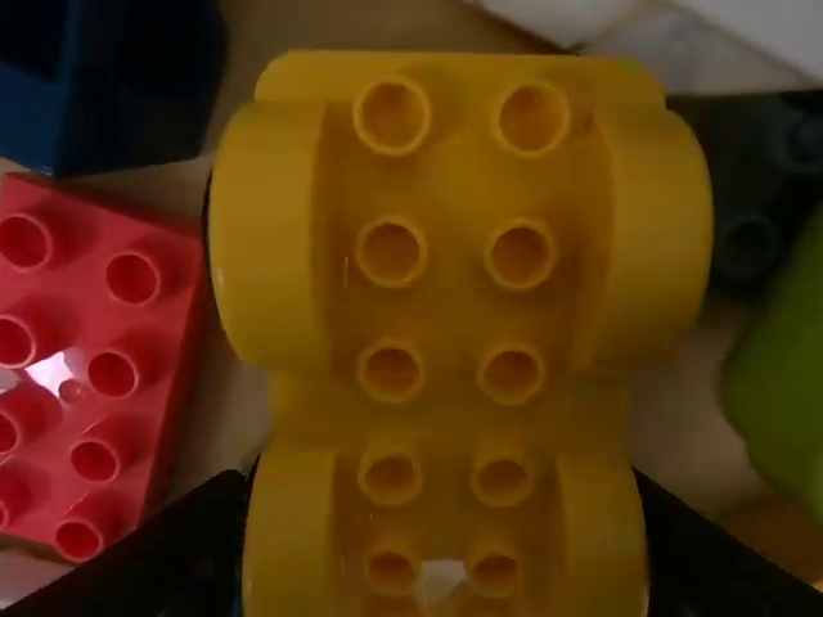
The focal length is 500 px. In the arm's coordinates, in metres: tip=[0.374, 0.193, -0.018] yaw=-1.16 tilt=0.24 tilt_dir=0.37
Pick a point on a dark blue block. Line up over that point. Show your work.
Dark blue block: at (109, 90)
Where the gripper would land: (425, 495)
Error right in the image ~ -0.036 m
Error up in the image ~ 0.067 m
Image right, in the arm's axes = (cos(yaw), sin(yaw)) = (cos(-1.16), sin(-1.16)) = (0.399, -0.917)
Image up, in the arm's axes = (-sin(yaw), cos(yaw)) = (0.917, 0.399)
Move = error right * image right + error up * image up = -0.036 * (0.399, -0.917) + 0.067 * (0.917, 0.399) = (0.047, 0.060) m
Goal = tip + move = (0.374, 0.193) + (0.047, 0.060) = (0.421, 0.253) m
Length of the move = sqrt(0.047**2 + 0.060**2) = 0.076 m
Lined up before moving (within 0.02 m)? 0.076 >= 0.02, so no
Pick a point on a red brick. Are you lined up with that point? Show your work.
Red brick: at (97, 373)
Where the gripper would land: (425, 495)
Error right in the image ~ -0.053 m
Error up in the image ~ 0.028 m
Image right, in the arm's axes = (cos(yaw), sin(yaw)) = (cos(-1.16), sin(-1.16)) = (0.399, -0.917)
Image up, in the arm's axes = (-sin(yaw), cos(yaw)) = (0.917, 0.399)
Move = error right * image right + error up * image up = -0.053 * (0.399, -0.917) + 0.028 * (0.917, 0.399) = (0.005, 0.060) m
Goal = tip + move = (0.374, 0.193) + (0.005, 0.060) = (0.379, 0.253) m
Length of the move = sqrt(0.005**2 + 0.060**2) = 0.060 m
Lined up (within 0.02 m)? 0.060 >= 0.02, so no
